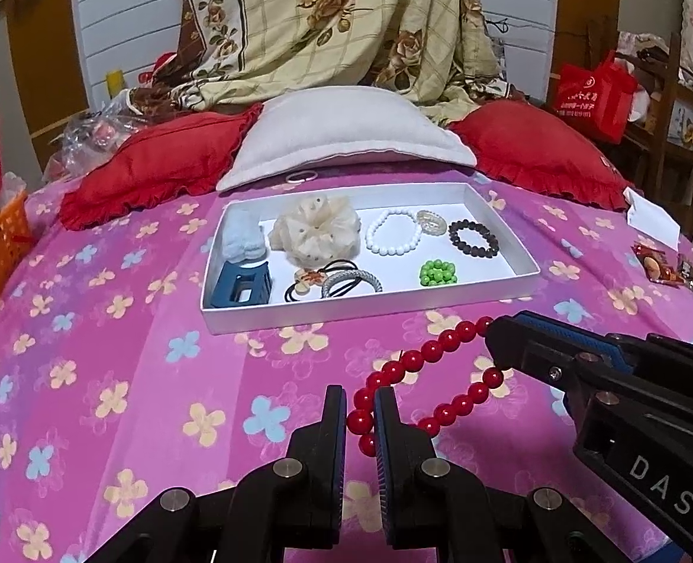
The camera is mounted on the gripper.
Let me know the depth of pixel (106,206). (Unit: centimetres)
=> approx. 54.2 centimetres
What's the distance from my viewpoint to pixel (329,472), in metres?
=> approx. 0.077 metres
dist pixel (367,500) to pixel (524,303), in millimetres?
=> approx. 254 millimetres
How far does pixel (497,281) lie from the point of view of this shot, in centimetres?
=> approx. 33.0 centimetres
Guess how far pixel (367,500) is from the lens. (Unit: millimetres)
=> approx. 211 millimetres
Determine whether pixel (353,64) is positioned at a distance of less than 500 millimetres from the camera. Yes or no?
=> no
